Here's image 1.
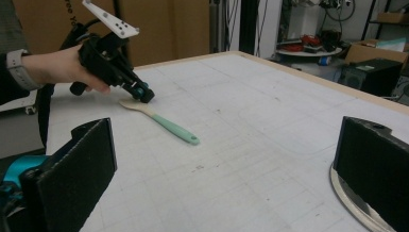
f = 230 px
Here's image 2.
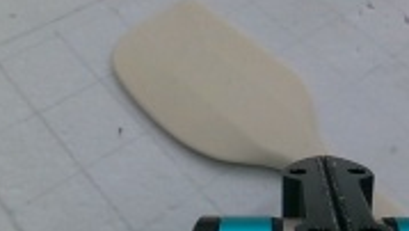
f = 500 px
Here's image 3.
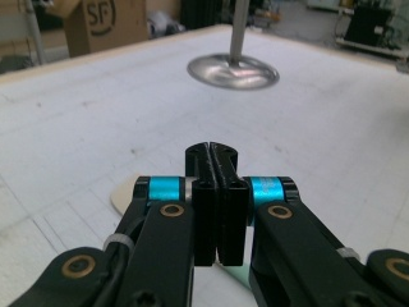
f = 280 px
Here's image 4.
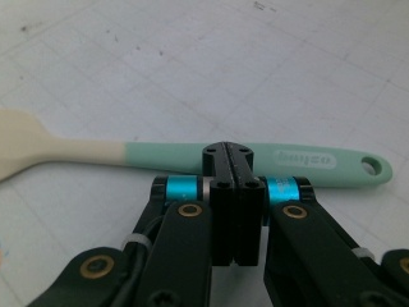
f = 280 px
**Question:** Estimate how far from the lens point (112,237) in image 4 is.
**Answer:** The distance between the lens and point (112,237) in image 4 is 0.3 ft.

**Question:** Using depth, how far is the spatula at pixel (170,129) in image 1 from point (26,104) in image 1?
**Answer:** The direct distance between the spatula at pixel (170,129) in image 1 and point (26,104) in image 1 works out to 6.7 ft.

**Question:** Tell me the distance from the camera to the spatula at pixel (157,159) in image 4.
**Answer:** Along the camera's viewing axis, the spatula at pixel (157,159) in image 4 is 0.3 ft out.

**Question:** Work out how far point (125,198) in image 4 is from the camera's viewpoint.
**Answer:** The distance between the camera and point (125,198) in image 4 comes out to 0.4 ft.

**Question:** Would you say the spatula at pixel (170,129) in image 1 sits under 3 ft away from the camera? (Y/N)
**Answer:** Y

